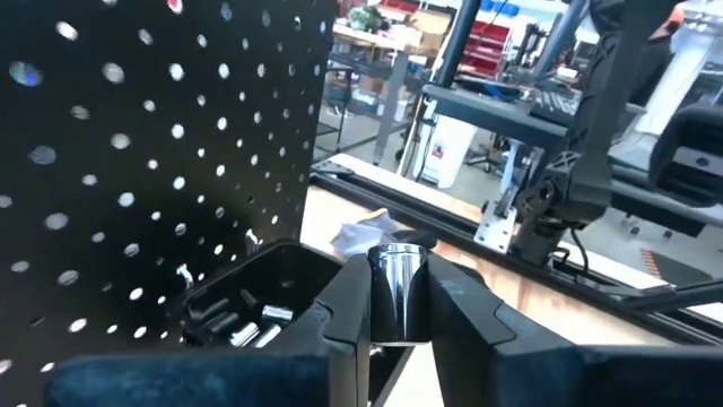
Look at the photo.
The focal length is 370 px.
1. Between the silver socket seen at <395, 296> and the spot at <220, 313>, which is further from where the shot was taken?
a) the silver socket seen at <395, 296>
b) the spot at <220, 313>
b) the spot at <220, 313>
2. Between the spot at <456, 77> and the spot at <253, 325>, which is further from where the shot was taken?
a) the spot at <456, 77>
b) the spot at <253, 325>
a) the spot at <456, 77>
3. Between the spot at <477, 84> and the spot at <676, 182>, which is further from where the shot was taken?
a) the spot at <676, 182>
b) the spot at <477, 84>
b) the spot at <477, 84>
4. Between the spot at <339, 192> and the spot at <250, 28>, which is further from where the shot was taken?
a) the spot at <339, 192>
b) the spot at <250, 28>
a) the spot at <339, 192>
